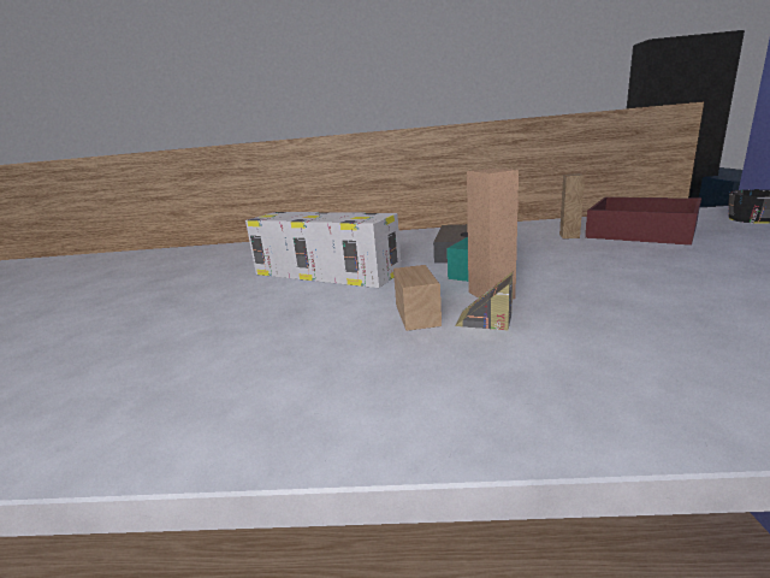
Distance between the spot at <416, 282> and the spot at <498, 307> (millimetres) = 85
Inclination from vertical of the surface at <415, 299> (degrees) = 0
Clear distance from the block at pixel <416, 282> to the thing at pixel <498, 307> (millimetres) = 14
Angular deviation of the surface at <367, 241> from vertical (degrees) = 0
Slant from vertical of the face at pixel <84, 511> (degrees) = 0
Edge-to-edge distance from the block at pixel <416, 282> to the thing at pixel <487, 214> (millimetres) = 57
